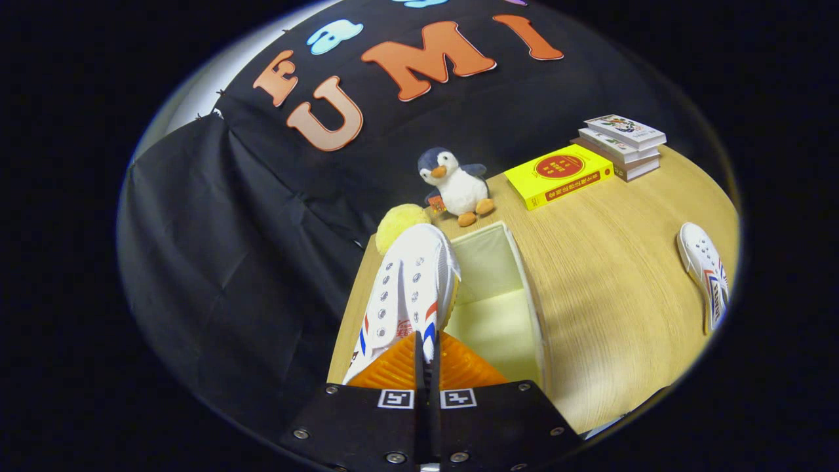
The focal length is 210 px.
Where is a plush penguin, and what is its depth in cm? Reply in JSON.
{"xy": [457, 183], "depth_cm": 50.0}
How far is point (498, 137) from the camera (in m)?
0.613
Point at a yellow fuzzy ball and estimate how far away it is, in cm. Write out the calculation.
Location: (400, 223)
Edges: (375, 239), (422, 208)
Span in the image = sqrt((422 - 375)**2 + (239 - 208)**2) = 56 px
Real span ~ 15.1 cm
Distance from the camera = focal length * real span / span in the image = 210 * 15.1 / 56 = 56.6 cm
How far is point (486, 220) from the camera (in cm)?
51.4
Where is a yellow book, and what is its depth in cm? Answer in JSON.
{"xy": [558, 174], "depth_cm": 41.7}
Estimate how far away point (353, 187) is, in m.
0.850
